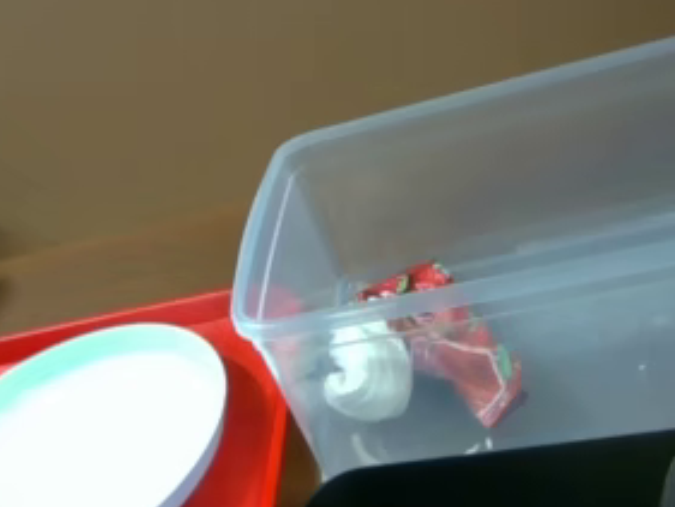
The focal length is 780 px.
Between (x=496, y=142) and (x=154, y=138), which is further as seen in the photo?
(x=154, y=138)

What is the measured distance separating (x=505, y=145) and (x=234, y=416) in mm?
202

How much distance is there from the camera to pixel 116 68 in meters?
0.587

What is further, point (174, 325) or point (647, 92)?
point (174, 325)

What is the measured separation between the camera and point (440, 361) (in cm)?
29.1

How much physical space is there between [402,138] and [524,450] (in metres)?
0.193

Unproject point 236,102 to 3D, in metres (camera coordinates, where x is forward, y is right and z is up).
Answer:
(0.596, -0.079, 0.118)

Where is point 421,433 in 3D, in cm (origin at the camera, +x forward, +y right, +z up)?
(31.6, 3.3, -7.1)

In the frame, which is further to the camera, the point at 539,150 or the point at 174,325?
the point at 174,325

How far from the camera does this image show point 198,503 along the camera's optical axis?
0.361 meters

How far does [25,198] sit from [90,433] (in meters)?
0.300

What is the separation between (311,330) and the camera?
28.6cm

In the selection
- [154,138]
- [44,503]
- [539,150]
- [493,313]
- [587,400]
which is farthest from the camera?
[154,138]

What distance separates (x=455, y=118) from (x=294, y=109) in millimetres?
212

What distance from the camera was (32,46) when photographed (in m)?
0.581

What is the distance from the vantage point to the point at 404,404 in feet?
1.009

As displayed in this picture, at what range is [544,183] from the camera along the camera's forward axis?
434mm

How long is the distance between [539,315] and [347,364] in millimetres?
75

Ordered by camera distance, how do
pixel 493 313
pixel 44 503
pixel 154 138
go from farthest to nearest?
pixel 154 138 → pixel 44 503 → pixel 493 313

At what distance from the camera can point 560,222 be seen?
448 mm

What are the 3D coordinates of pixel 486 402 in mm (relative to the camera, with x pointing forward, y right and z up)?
(299, 55, -55)

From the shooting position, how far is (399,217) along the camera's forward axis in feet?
1.463

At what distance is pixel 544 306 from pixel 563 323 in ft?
0.033
